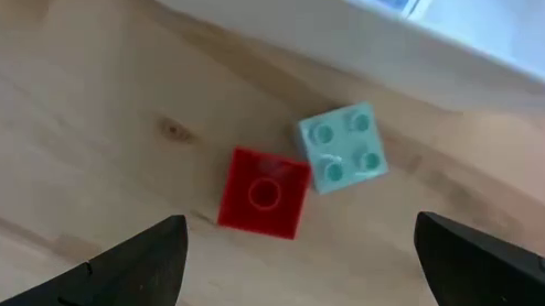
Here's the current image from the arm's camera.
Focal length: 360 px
| width (the square red brick at (269,178)) (millimeters) | 31 |
| the light blue brick at (340,141) breadth (millimeters) | 32 |
